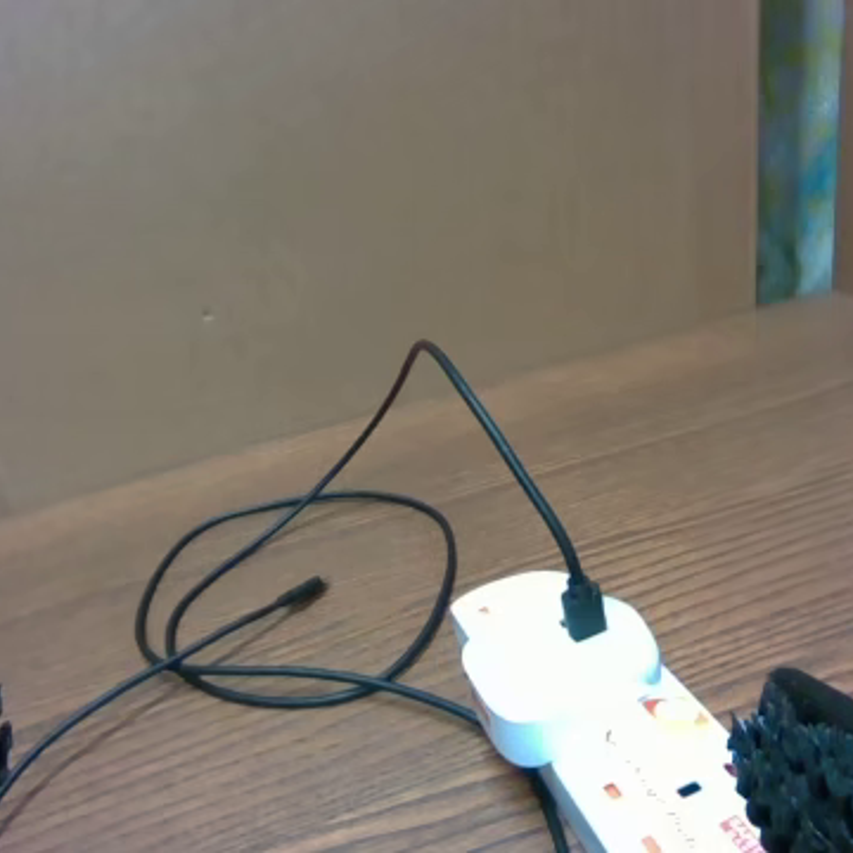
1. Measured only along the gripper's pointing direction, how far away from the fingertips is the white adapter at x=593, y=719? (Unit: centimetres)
13.0 centimetres
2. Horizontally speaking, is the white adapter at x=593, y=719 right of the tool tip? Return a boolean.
true
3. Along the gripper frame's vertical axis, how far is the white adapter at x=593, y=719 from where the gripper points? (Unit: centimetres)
down: 13.5 centimetres
